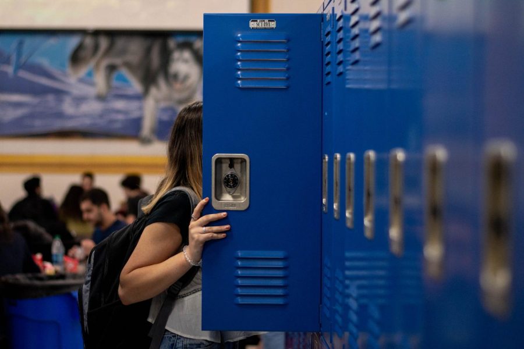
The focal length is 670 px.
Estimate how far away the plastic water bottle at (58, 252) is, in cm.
537.1
